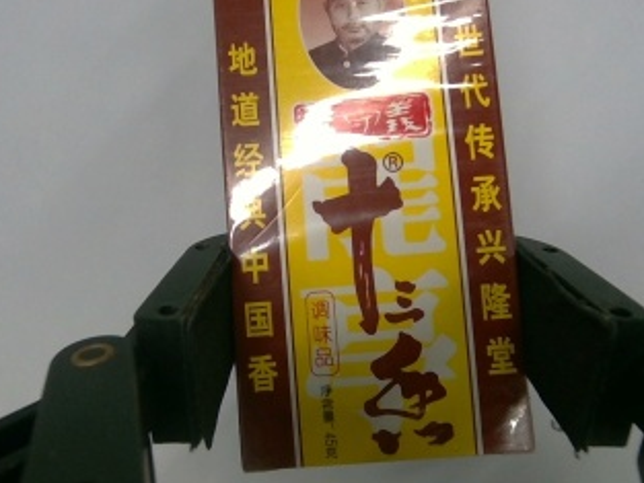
Of the point at column 441, row 142 and the point at column 95, row 354, the camera is farther from the point at column 441, row 142.
Relative to the camera, the point at column 603, row 307 sits at a depth of 6.3 cm.
The range from the camera to the point at column 303, row 105 is 8.2 cm.
The range from the camera to the point at column 618, row 66 is 12.0 cm.
